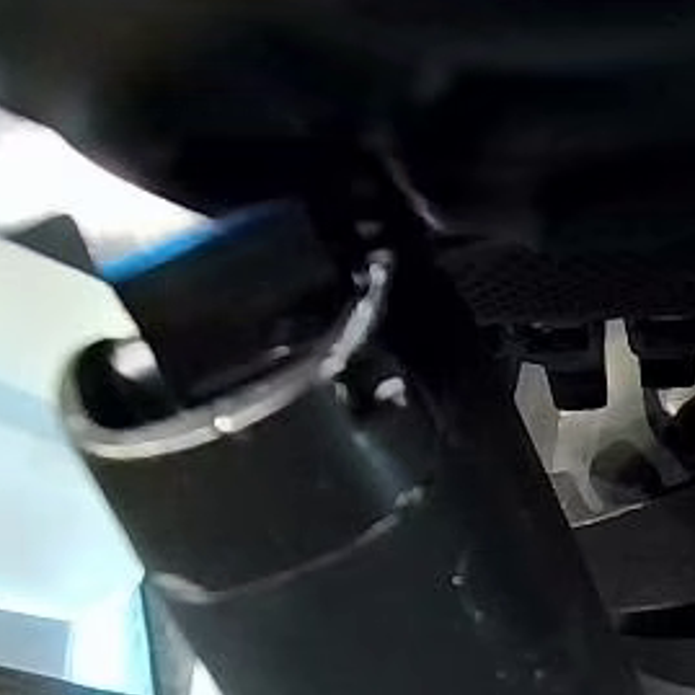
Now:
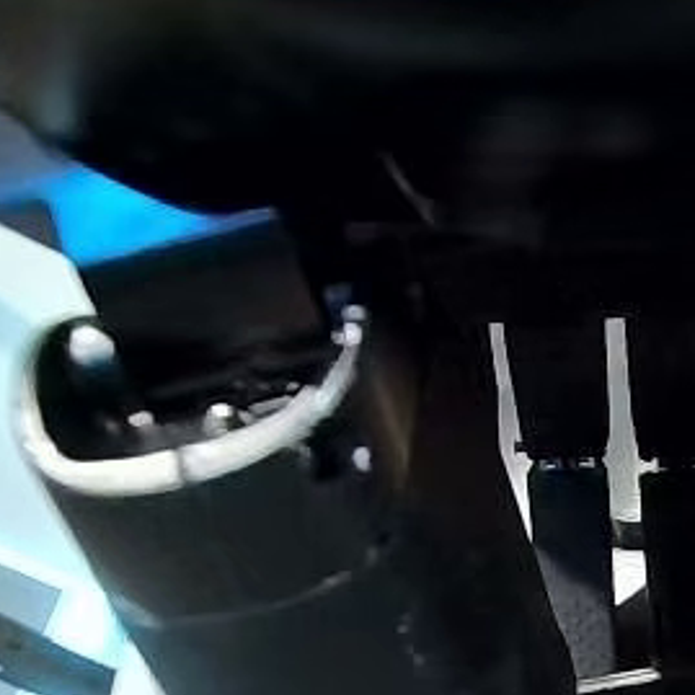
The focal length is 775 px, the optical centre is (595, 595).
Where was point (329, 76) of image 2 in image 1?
on the gripper
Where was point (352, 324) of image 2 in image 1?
on the gripper
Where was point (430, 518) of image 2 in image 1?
on the gripper
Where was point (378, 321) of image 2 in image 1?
on the gripper
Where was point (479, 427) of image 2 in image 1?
on the gripper
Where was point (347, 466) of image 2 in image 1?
on the gripper
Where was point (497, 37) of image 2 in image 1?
on the gripper
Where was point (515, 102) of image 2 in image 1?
on the gripper
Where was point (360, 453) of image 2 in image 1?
on the gripper
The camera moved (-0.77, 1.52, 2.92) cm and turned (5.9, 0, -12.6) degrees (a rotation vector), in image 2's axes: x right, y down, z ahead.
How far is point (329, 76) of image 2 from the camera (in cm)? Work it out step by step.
In image 1: it moves with the camera, so can't triangulate
Estimated depth ≈ 4.3 cm
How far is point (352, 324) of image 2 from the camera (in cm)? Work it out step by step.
In image 1: it moves with the camera, so can't triangulate
Estimated depth ≈ 5.0 cm
